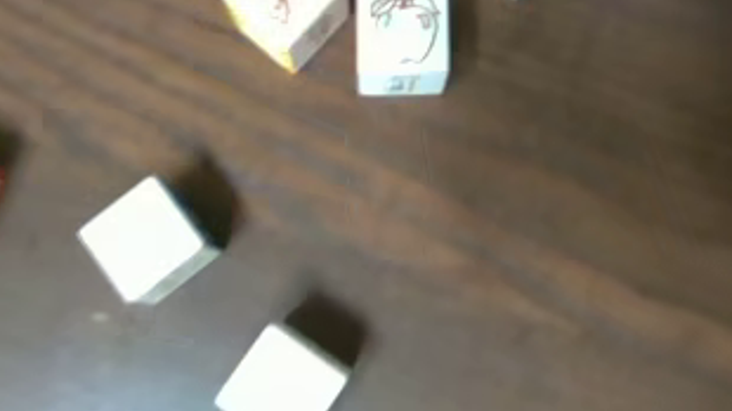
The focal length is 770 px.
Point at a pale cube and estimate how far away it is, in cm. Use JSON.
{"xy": [142, 239], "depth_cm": 24.8}
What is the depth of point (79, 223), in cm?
28.0
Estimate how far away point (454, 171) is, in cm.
27.5
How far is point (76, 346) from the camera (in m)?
0.275
